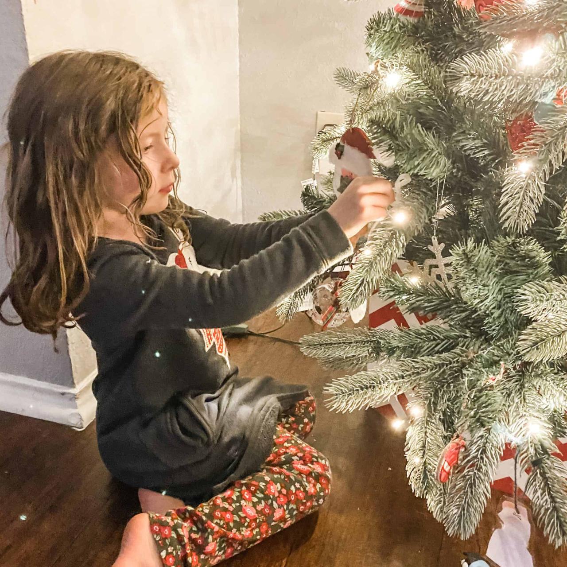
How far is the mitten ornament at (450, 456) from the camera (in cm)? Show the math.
Edge pixels: (461, 436), (438, 481)
Actual size ≈ 6.2 cm
Size in pixels = √((461 − 438)² + (481 − 436)²) = 51 px
Focal length ≈ 510 px
Depth = focal length × actual size / size in pixels = 510 × 6.2 / 51 = 62.0 cm
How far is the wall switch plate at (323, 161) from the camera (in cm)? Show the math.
Edge pixels: (323, 111), (317, 181)
Actual size ≈ 19.5 cm
Size in pixels = √((323 − 317)² + (181 − 111)²) = 70 px
Depth = focal length × actual size / size in pixels = 510 × 19.5 / 70 = 142.1 cm
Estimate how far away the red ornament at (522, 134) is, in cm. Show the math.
Edge pixels: (507, 140), (536, 123)
Actual size ≈ 3.7 cm
Size in pixels = √((536 − 507)² + (140 − 123)²) = 34 px
Depth = focal length × actual size / size in pixels = 510 × 3.7 / 34 = 55.5 cm
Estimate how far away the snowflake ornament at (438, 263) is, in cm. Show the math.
Edge pixels: (435, 236), (430, 283)
Actual size ≈ 6.3 cm
Size in pixels = √((435 − 430)² + (283 − 236)²) = 47 px
Depth = focal length × actual size / size in pixels = 510 × 6.3 / 47 = 68.4 cm
